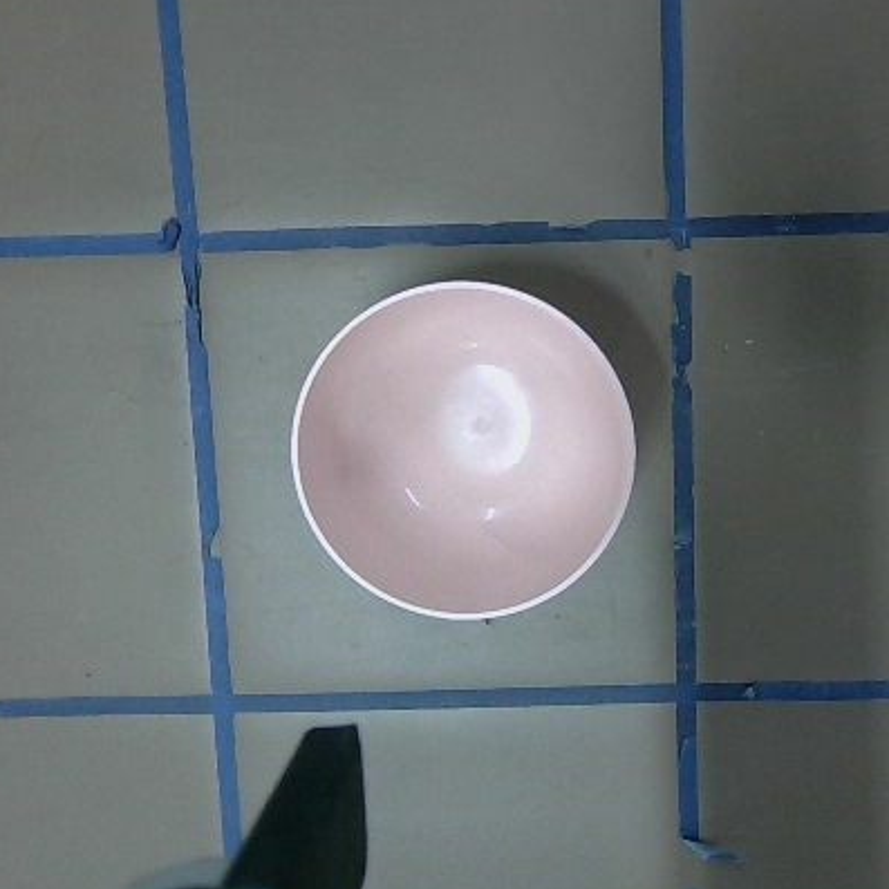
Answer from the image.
Input: The bowl seen at (x=462, y=431) sideways from the fingers: how far?
[a] left 0.078 m
[b] right 0.078 m
Output: a
Input: Tell me the along-axis distance from the gripper's tips to the bowl seen at (x=462, y=431).
[a] 0.165 m
[b] 0.353 m
Output: b
